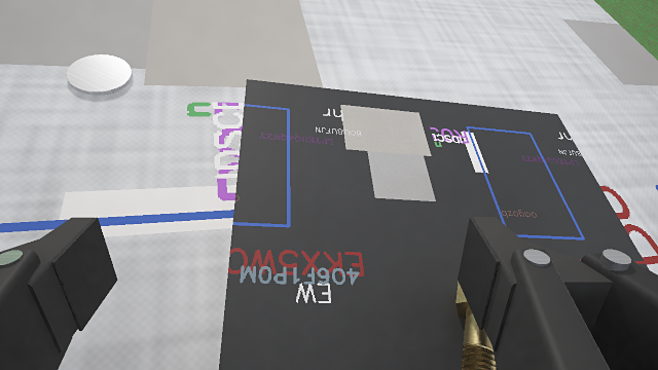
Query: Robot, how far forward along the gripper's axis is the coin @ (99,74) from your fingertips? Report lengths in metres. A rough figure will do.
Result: About 0.10 m, forward only.
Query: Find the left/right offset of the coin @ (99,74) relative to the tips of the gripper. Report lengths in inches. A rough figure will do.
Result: Close to 4 in to the left.
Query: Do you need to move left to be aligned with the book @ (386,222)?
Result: No.
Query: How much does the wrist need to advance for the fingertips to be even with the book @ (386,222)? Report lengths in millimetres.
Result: Around 24 mm to go.
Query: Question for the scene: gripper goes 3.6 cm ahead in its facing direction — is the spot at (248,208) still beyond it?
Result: No.
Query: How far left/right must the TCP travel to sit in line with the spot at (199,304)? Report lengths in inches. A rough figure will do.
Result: Roughly 1 in to the left.
